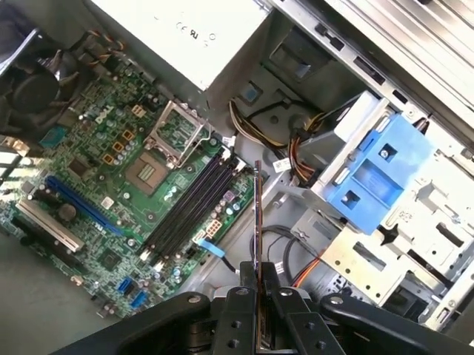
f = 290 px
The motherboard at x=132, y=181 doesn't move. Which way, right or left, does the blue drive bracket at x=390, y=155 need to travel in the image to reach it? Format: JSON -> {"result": "left"}
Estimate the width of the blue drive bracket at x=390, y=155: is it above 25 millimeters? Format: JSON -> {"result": true}
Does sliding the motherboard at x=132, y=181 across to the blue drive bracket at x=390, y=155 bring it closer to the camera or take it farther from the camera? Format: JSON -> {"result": "closer"}
